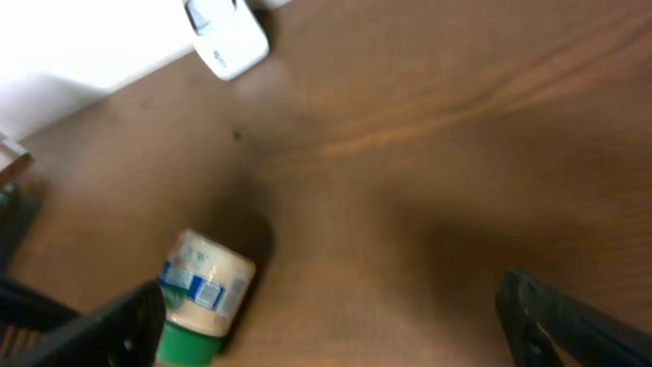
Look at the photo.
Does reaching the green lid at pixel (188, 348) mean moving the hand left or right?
Left, no doubt.

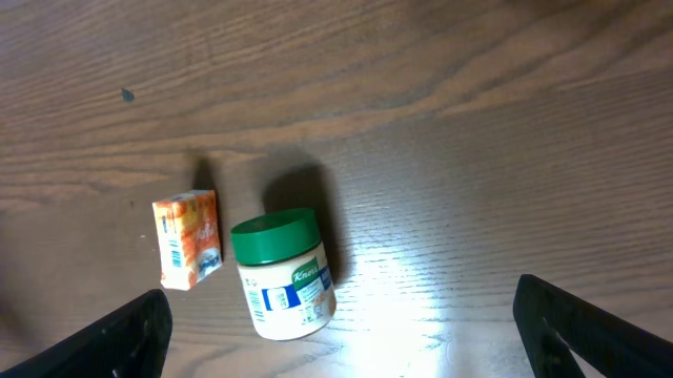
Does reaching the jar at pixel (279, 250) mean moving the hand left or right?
Left, no doubt.

